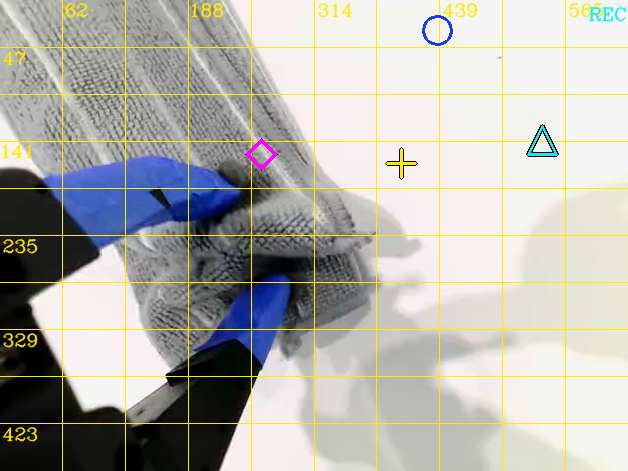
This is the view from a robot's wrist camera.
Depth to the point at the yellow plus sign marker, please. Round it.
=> 0.14 metres
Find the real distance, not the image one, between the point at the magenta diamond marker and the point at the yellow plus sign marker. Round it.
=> 0.04 metres
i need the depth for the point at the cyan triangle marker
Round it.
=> 0.13 metres
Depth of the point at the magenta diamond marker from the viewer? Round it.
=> 0.14 metres
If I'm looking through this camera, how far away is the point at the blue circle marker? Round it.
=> 0.13 metres
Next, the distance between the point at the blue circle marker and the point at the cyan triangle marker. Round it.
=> 0.04 metres
